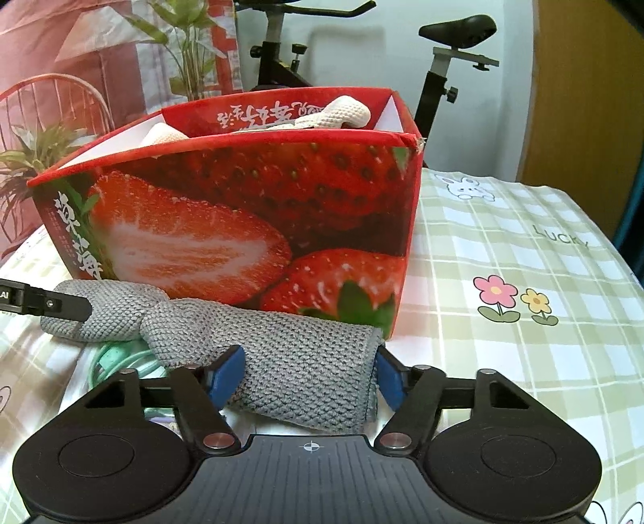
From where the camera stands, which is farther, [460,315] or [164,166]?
[460,315]

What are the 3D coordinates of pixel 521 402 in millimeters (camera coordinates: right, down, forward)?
(59, 33, 63)

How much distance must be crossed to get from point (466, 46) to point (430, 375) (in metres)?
0.971

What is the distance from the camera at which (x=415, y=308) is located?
20.8cm

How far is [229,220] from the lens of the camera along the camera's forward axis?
0.150m

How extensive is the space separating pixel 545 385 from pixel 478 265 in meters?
0.126

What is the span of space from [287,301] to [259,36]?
1.239 m

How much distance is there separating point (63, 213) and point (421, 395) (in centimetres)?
26.5

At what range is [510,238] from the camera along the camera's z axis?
26.7cm

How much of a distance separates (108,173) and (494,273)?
0.992 ft

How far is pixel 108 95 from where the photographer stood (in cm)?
49.1

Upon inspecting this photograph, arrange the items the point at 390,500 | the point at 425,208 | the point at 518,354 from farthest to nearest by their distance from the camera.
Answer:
the point at 425,208 > the point at 518,354 > the point at 390,500

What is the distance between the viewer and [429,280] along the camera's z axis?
0.229 metres

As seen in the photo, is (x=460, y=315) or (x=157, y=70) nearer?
(x=460, y=315)

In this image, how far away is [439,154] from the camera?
1096 mm

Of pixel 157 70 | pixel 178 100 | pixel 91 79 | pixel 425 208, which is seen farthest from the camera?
pixel 178 100

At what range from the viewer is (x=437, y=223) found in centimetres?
29.3

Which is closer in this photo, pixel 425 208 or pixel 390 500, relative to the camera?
pixel 390 500

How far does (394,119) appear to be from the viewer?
7.29 inches

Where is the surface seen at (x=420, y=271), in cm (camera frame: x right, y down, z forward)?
(9.2, -0.9, 23.8)

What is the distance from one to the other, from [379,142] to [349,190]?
26 millimetres

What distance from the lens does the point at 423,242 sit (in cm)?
26.9

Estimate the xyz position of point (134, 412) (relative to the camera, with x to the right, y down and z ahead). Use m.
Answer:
(-0.043, 0.032, 0.060)
